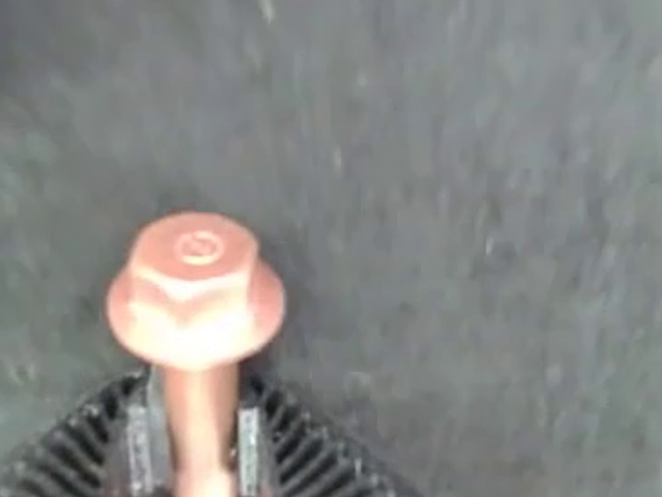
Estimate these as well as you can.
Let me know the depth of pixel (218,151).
105 mm
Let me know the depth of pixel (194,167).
106 mm
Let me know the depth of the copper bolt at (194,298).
96 mm
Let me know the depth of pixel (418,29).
99 mm
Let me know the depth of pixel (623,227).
112 mm
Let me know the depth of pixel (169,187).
107 mm
